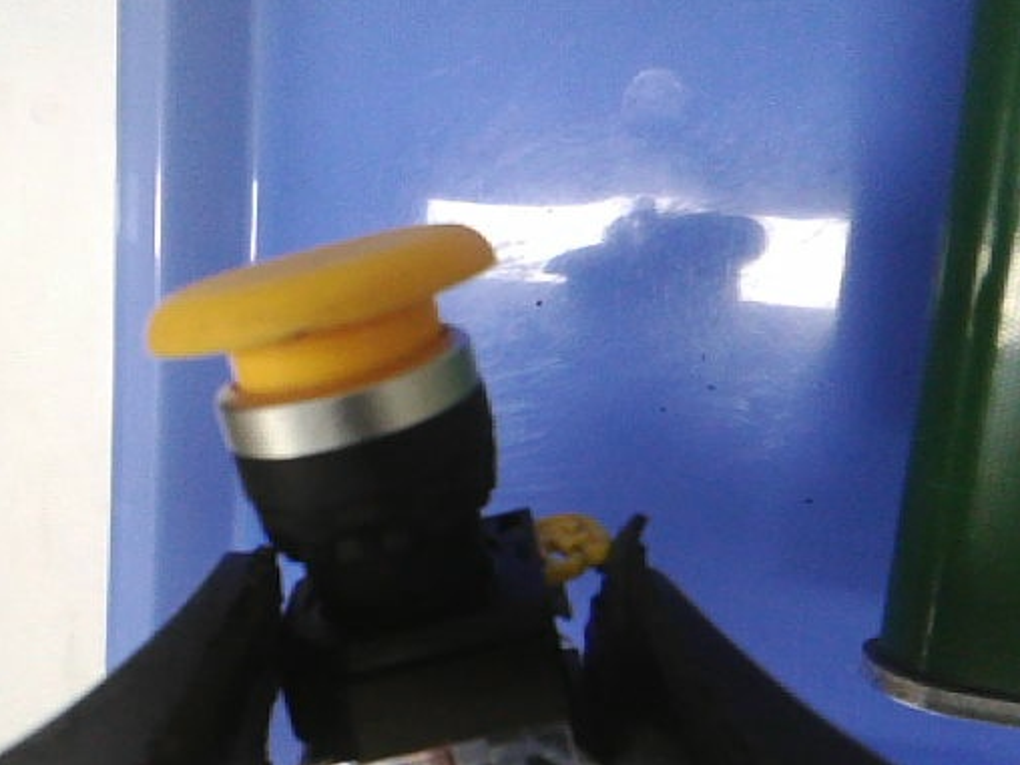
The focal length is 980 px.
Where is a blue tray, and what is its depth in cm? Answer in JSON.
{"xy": [605, 145], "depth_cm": 25.2}
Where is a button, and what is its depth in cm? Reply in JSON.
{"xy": [374, 547], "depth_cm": 10.7}
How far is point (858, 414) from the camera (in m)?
0.244
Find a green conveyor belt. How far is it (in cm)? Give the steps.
Location: (986, 326)
Opposite edges: (975, 9), (975, 717)
Size in pixels = 717 − 9 = 708 px
True size ≈ 13.0 cm
Depth = focal length × true size ÷ size in pixels = 980 × 13.0 ÷ 708 = 18.0 cm
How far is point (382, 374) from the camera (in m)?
0.103
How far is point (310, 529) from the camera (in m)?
0.107
